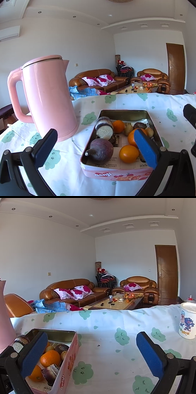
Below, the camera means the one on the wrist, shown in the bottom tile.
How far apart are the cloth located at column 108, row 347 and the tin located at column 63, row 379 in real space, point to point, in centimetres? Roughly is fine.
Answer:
Straight line: 16 centimetres.
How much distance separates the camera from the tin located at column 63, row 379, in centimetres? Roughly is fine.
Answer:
It's roughly 14 centimetres from the lens.
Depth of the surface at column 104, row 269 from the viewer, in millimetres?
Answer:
Depth: 4521 millimetres.
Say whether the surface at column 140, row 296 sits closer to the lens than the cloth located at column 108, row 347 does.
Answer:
no
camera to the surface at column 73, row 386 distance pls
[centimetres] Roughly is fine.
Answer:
15 centimetres or so.
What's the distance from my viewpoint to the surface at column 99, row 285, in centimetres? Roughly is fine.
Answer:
That's 426 centimetres.
